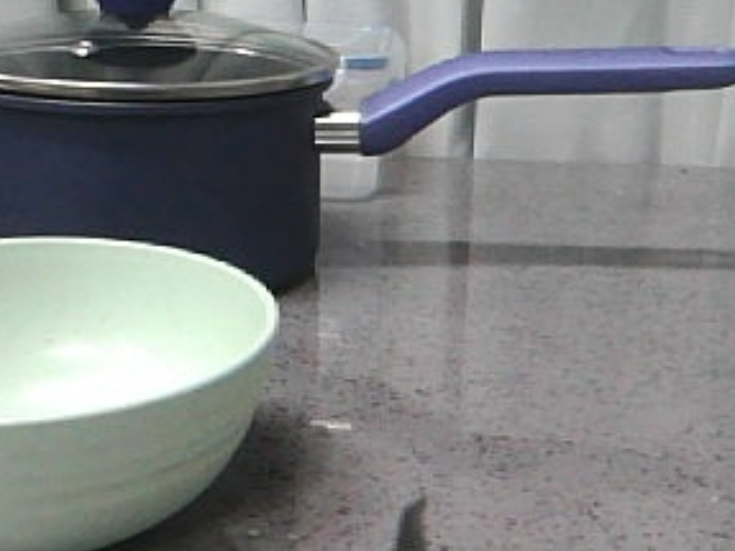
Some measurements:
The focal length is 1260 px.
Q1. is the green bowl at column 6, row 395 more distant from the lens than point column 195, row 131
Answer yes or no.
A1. no

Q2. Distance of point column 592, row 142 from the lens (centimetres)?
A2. approx. 76.2 centimetres

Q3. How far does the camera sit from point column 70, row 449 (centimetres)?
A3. approx. 27.5 centimetres

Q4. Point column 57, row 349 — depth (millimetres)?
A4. approx. 393 millimetres

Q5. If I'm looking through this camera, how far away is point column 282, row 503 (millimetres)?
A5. approx. 352 millimetres

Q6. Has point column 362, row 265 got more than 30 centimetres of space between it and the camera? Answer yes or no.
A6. yes

